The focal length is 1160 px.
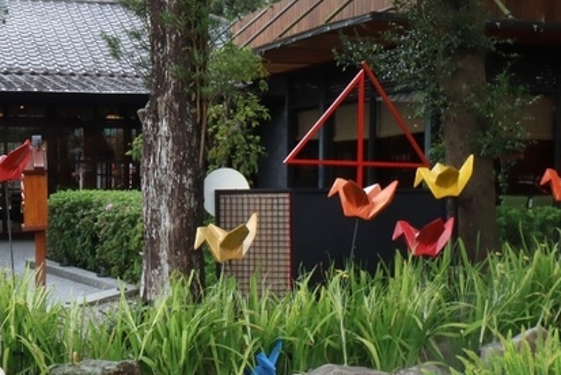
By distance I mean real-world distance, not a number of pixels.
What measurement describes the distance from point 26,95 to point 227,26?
37.0ft

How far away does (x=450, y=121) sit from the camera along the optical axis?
1033cm

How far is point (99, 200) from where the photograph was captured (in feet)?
48.0

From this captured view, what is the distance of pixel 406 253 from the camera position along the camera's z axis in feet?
30.5

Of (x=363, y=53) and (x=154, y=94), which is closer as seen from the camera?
(x=154, y=94)

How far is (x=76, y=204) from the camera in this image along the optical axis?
15.2m

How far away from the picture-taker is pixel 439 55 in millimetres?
10293

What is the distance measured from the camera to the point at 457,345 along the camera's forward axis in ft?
24.4

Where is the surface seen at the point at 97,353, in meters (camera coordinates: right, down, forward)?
(-1.11, 1.00, 6.90)

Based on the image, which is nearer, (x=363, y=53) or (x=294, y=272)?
(x=294, y=272)

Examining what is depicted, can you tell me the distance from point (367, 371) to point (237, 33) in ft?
37.3

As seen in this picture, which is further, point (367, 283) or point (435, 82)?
point (435, 82)

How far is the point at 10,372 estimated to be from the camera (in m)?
6.52

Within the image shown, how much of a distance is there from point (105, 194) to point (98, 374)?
877 centimetres

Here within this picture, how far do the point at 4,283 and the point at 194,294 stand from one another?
66.8 inches

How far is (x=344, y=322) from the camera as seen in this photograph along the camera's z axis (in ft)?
23.8

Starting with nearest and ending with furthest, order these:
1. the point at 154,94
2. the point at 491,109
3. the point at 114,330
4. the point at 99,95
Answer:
the point at 114,330, the point at 154,94, the point at 491,109, the point at 99,95

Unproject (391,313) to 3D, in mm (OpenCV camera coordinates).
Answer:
(690, 784, 7253)

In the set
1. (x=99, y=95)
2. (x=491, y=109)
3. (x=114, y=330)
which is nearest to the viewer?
(x=114, y=330)

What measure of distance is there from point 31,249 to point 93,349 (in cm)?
1077

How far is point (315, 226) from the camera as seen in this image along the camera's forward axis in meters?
8.91

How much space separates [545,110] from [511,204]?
1832mm

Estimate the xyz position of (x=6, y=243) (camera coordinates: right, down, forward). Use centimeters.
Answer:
(-443, 91, 1842)
